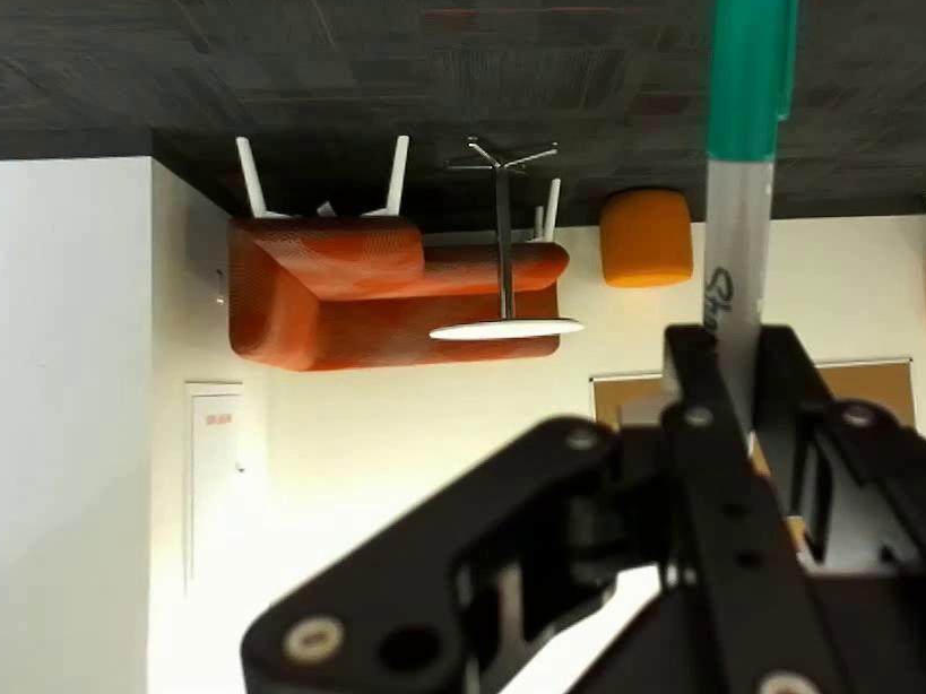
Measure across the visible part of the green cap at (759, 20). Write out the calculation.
True size: about 1.4 cm
Endpoints: (714, 17), (795, 24)
Size in the image = sqrt((795 - 714)^2 + (24 - 17)^2) = 81 px
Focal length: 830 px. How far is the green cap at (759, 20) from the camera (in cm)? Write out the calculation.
Distance from the camera = focal length * true size / size in the image = 830 * 1.4 / 81 = 14.3 cm
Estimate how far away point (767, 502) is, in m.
0.099
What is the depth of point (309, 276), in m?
3.378
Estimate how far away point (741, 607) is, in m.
0.080
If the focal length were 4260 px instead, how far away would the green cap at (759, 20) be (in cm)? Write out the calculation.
Distance from the camera = focal length * true size / size in the image = 4260 * 1.4 / 81 = 73.6 cm
